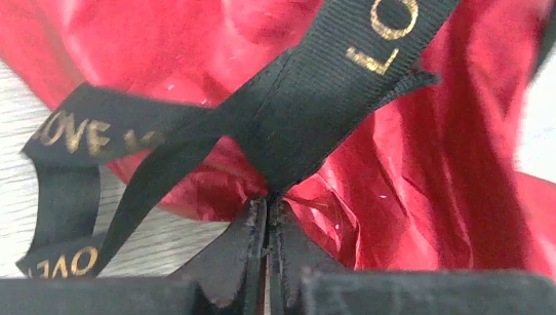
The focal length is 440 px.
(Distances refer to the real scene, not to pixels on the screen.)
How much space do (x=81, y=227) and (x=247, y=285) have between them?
13.0 cm

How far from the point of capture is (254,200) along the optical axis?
0.14m

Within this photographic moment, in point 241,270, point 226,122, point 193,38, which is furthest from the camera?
point 193,38

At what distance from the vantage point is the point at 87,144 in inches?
5.28

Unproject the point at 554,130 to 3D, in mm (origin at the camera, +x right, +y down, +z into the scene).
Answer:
(169, -16, 271)

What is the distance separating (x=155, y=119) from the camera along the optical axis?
129 mm

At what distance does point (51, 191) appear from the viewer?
182mm

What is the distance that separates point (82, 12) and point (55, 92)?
4.3 cm

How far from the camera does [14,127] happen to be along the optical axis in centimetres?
19.6

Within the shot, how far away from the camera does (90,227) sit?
0.19m

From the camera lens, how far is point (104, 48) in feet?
0.55

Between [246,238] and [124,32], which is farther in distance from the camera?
[124,32]

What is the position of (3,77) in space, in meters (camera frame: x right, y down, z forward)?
(-0.124, -0.036, 0.197)

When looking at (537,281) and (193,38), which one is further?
(193,38)

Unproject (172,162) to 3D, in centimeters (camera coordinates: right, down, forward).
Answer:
(-3.2, 0.2, 13.3)

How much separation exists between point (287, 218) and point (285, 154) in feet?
0.06

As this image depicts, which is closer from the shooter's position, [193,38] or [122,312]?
[122,312]

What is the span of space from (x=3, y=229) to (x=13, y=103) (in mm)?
56

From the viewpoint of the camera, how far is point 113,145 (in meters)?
0.13

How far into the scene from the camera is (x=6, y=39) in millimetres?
185

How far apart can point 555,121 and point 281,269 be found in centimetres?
25.4

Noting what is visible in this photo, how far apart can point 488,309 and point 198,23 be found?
16.4 cm

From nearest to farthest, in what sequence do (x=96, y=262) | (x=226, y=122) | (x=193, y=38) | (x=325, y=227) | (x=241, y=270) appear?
1. (x=241, y=270)
2. (x=226, y=122)
3. (x=96, y=262)
4. (x=193, y=38)
5. (x=325, y=227)
